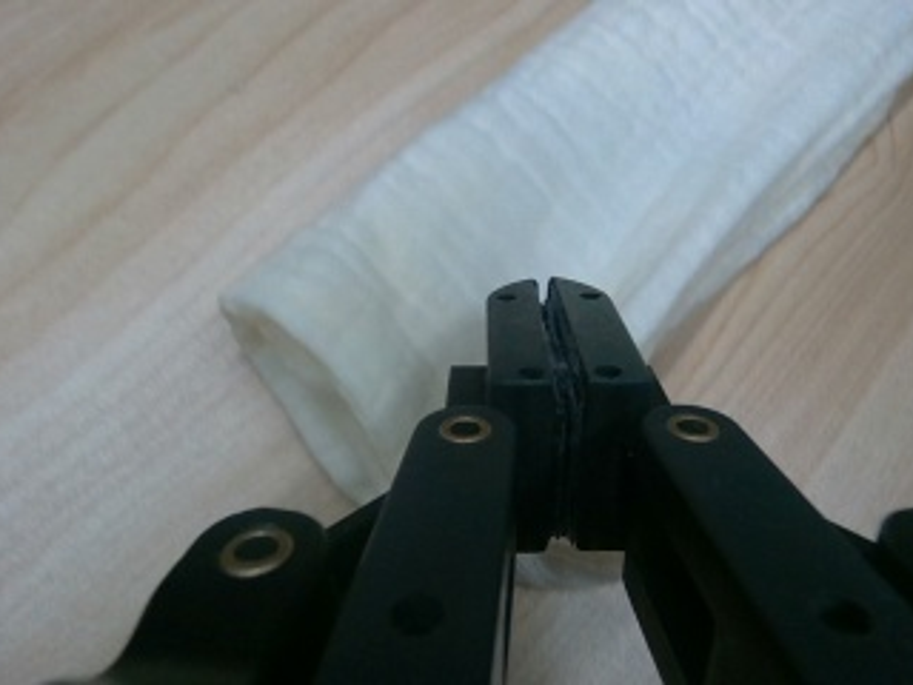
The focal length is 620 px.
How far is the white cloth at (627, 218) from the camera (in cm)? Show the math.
True span ≈ 7.4 cm
Edge pixels: (514, 71), (695, 306)
Apparent span = √((695 − 514)² + (306 − 71)²) = 297 px
Distance from the camera = focal length × true span ÷ apparent span = 620 × 7.4 ÷ 297 = 15.4 cm
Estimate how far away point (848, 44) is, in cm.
17.8
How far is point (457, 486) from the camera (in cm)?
6.6
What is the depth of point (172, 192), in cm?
13.0
